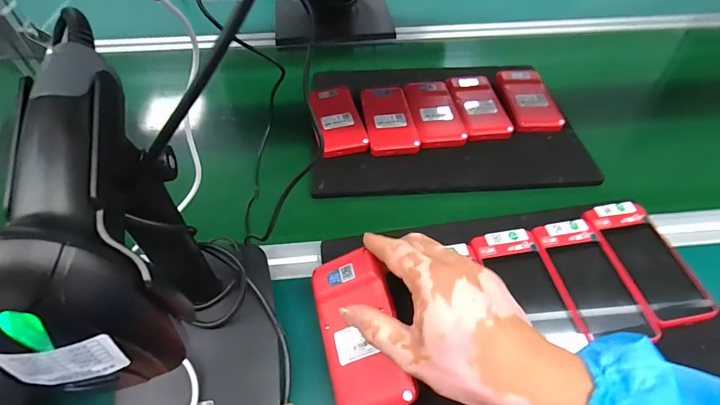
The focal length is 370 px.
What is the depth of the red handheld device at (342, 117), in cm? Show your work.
Opposite edges: (332, 87), (348, 154)
True span ≈ 9.0 cm
Span in pixels = √((348 - 332)² + (154 - 87)²) = 69 px
Distance = focal length × true span / span in pixels = 370 × 9.0 / 69 = 48.3 cm
